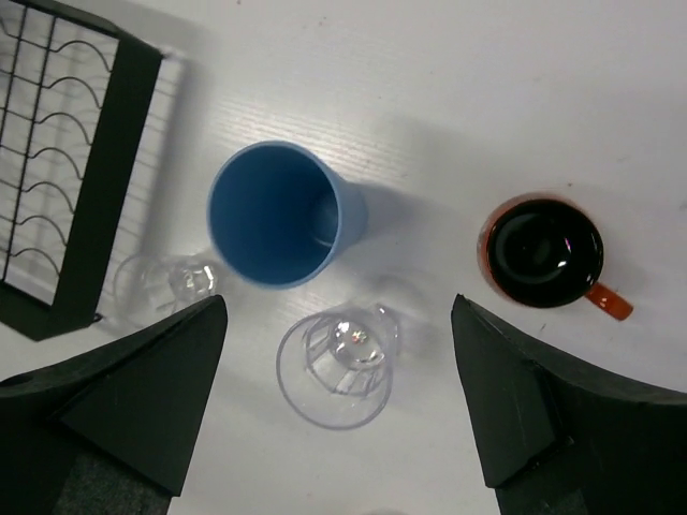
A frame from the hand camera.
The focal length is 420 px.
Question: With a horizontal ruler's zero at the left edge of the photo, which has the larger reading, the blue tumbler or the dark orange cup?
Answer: the dark orange cup

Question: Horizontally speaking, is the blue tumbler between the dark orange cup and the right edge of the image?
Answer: no

